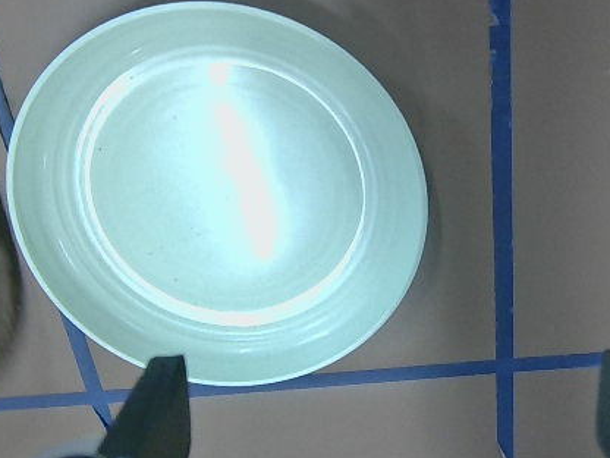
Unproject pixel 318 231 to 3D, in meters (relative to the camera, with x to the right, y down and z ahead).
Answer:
(0.007, 0.001, 0.346)

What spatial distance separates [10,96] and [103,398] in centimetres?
18.4

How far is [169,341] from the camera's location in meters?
0.373

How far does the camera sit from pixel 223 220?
1.141ft

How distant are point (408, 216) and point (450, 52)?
0.079 metres

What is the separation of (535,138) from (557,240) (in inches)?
2.26

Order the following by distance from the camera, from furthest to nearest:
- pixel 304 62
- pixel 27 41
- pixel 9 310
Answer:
1. pixel 9 310
2. pixel 27 41
3. pixel 304 62

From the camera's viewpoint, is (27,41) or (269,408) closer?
(27,41)

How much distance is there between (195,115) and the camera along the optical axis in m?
0.324

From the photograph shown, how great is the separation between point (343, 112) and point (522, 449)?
9.44 inches

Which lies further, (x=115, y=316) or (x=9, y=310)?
(x=9, y=310)

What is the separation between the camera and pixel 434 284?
1.191 ft

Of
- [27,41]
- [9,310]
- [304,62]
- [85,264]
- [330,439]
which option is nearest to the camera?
[304,62]

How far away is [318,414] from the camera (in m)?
0.410

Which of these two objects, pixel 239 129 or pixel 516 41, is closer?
pixel 516 41

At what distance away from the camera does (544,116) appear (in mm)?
317

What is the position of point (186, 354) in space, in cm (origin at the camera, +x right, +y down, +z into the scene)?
(-6.3, 6.7, 37.3)

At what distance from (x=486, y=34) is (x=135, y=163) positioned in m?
0.176

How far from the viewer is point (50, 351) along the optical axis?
0.402 metres

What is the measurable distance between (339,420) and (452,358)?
0.079 m

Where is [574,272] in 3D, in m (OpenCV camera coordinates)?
(0.141, 0.023, 0.354)

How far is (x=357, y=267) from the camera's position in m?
0.348

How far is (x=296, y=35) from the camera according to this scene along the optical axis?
0.943 ft
